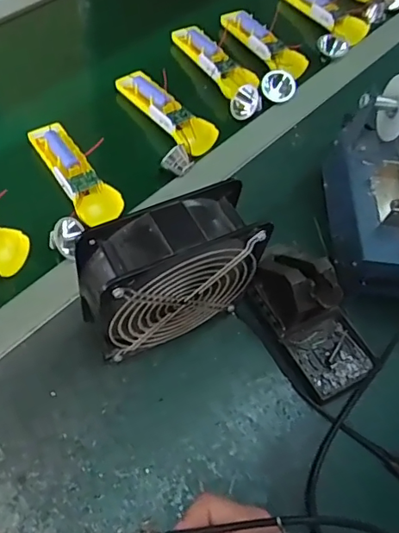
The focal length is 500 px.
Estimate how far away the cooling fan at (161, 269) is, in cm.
45.0
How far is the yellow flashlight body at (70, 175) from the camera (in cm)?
60.5
